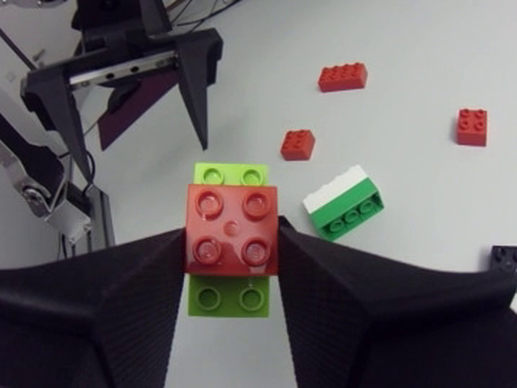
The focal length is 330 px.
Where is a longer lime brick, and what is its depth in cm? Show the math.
Position in the image: (230, 174)
Edge pixels: (194, 173), (267, 173)
Apparent size = 267 − 194 = 73 px
Physical size ≈ 3.1 cm
Depth = focal length × physical size / apparent size = 330 × 3.1 / 73 = 14.0 cm
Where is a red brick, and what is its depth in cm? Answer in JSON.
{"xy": [231, 230], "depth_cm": 11.1}
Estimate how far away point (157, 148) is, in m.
0.60
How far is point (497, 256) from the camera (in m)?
0.17
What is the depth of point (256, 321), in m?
0.27
